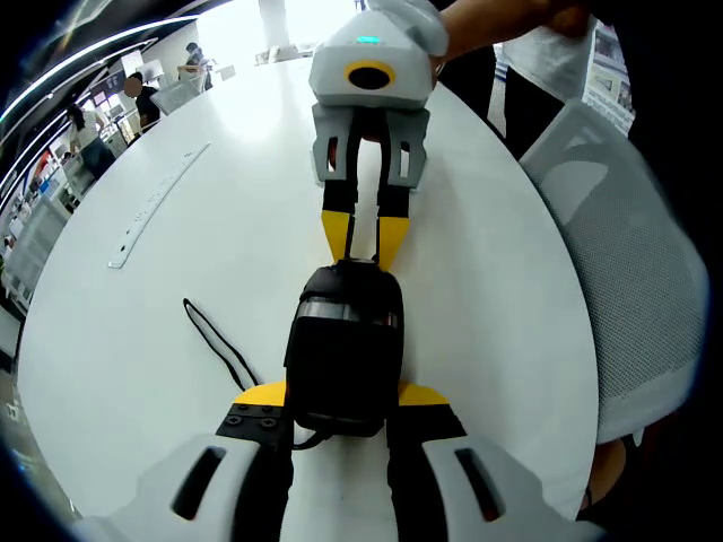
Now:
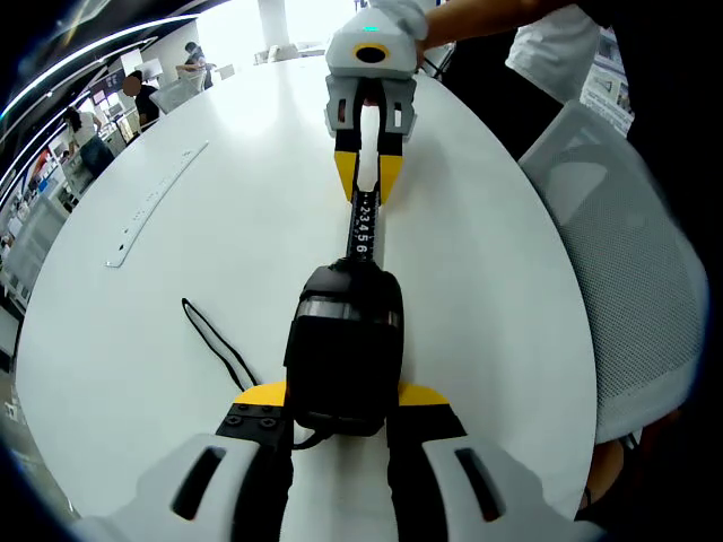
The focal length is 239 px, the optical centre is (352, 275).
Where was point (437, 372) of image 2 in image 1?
[437, 372]
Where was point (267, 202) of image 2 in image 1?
[267, 204]
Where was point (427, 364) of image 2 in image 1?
[427, 364]
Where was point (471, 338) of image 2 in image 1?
[471, 338]
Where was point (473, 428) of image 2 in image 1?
[473, 428]
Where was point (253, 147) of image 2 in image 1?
[254, 149]
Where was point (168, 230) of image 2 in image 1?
[169, 232]
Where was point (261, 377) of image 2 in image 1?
[262, 377]
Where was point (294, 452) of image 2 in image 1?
[294, 452]
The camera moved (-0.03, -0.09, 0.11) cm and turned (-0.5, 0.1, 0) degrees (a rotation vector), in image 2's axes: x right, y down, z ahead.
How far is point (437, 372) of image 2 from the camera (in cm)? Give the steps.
Same point in image 1: (437, 372)
Lens distortion: too large to triangulate
Depth ≈ 15.2 cm
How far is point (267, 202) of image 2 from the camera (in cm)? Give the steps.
Same point in image 1: (267, 204)
Lens distortion: too large to triangulate
Depth ≈ 24.2 cm
